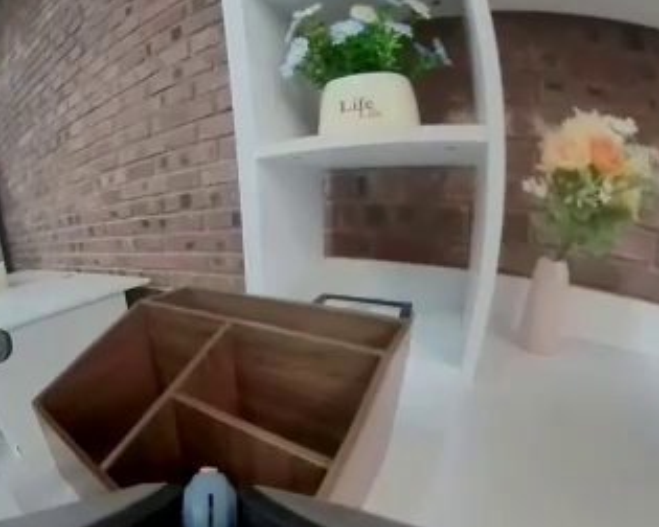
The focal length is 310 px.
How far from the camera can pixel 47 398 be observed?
0.135 meters

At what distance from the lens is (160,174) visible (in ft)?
2.737

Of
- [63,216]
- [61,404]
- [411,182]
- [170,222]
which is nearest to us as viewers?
[61,404]

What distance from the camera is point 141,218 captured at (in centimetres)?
89.2

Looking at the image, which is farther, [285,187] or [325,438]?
[285,187]

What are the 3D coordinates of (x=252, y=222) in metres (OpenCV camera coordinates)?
(-0.098, -0.055, 0.410)

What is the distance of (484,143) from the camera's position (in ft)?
1.032

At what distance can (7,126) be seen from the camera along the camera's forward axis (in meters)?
1.115

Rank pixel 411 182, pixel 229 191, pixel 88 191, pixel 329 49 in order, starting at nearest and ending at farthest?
1. pixel 329 49
2. pixel 411 182
3. pixel 229 191
4. pixel 88 191

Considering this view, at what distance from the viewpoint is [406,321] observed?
0.198 metres

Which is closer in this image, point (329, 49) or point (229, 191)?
point (329, 49)

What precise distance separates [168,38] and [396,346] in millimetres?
995

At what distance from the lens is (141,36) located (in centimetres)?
76.0

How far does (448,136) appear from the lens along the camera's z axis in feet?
1.044

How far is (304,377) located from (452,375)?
252mm

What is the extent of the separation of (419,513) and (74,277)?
133.4 cm

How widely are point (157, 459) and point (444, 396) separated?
0.932ft

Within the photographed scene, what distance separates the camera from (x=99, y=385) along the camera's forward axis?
0.569 ft

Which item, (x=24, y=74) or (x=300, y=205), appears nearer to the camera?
(x=300, y=205)

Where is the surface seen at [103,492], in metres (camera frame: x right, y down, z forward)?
(-0.096, 0.104, 0.092)

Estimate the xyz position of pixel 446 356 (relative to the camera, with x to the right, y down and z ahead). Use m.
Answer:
(0.152, 0.111, 0.402)

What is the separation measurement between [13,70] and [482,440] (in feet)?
7.228

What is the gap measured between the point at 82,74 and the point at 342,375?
1348mm
